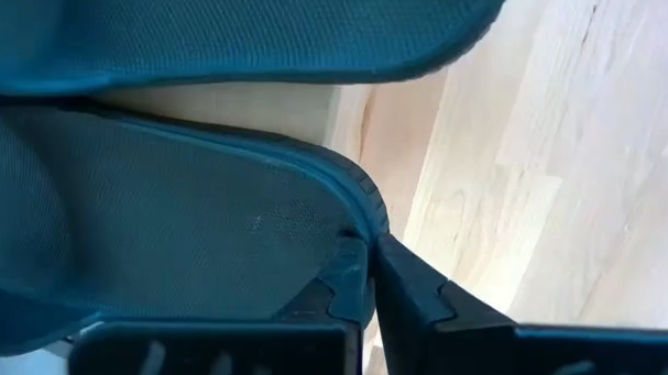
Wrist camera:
Operator: Give me the range from the camera to the spot at pixel column 470, row 94. (Unit: inches)
Robot: About 9.5 in.
Operator: Camera-to-spot at pixel column 545, row 188 range in inches?
Robot: About 9.6 in.
Operator: Of the spot at pixel column 554, row 50 and the spot at pixel column 490, row 243, which sits deeper in the scene?
Robot: The spot at pixel column 490, row 243.
Operator: What's the camera's distance to the spot at pixel column 394, row 88 in inches?
Robot: About 9.9 in.
Operator: Depth estimate for the spot at pixel column 654, row 198, please. (Unit: inches)
Robot: About 9.0 in.
Operator: Along the viewing direction, how far away is the spot at pixel column 579, row 277 in inches?
Robot: About 10.0 in.
Operator: What's the spatial distance between the spot at pixel column 490, row 243 and the spot at pixel column 545, row 188 in inches?
Robot: About 2.2 in.
Operator: Estimate the real-world distance between the spot at pixel column 654, row 198 and the spot at pixel column 554, row 50. (Unit: inches)
Robot: About 4.6 in.
